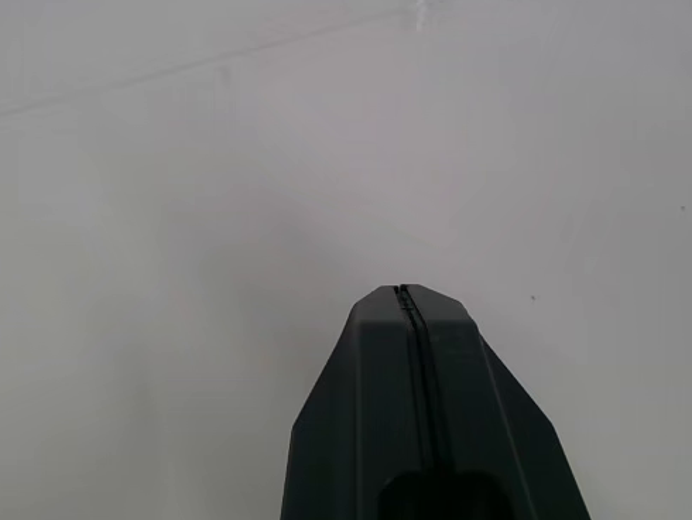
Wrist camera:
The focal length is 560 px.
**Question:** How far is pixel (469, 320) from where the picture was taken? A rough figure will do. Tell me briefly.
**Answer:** The depth of pixel (469, 320) is 7 cm.

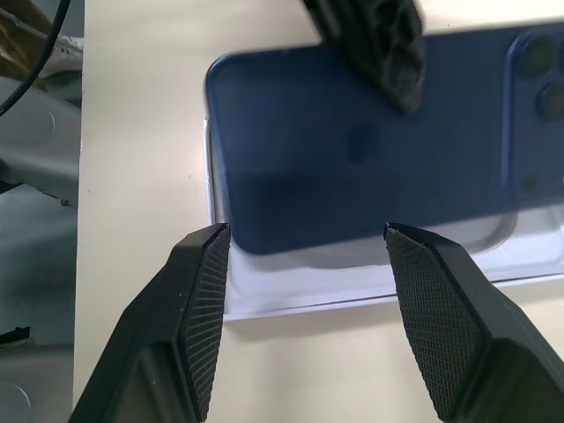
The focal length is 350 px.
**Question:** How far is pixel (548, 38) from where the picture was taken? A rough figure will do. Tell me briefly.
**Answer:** The depth of pixel (548, 38) is 13 cm.

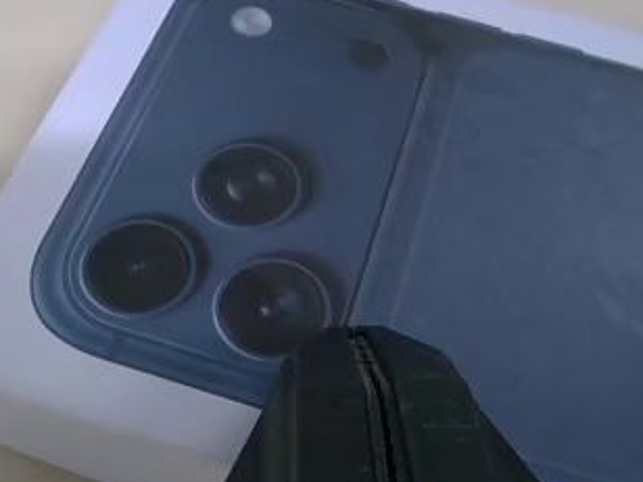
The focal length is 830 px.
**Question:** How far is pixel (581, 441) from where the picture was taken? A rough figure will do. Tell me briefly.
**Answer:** The depth of pixel (581, 441) is 10 cm.

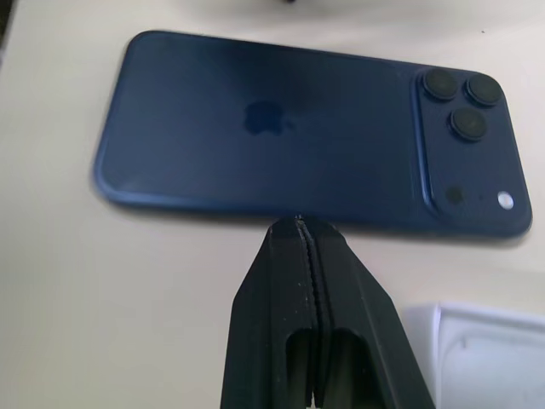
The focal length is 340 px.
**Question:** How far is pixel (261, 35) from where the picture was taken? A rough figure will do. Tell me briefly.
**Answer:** The depth of pixel (261, 35) is 16 cm.

